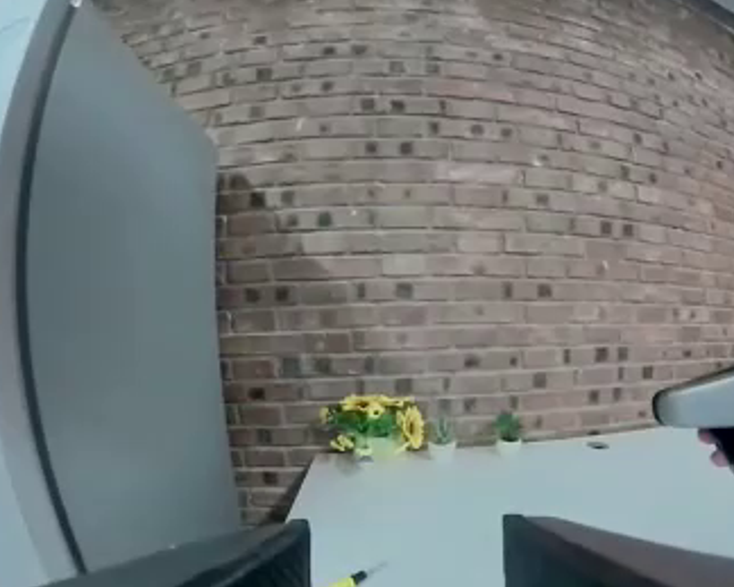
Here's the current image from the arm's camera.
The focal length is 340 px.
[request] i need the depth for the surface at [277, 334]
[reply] 31 in
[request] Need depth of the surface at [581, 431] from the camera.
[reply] 30 in
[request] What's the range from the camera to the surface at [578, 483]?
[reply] 21 in
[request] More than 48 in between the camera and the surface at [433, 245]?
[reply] no
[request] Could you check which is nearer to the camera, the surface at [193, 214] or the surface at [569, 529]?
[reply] the surface at [569, 529]
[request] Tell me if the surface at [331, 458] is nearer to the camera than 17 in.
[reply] no
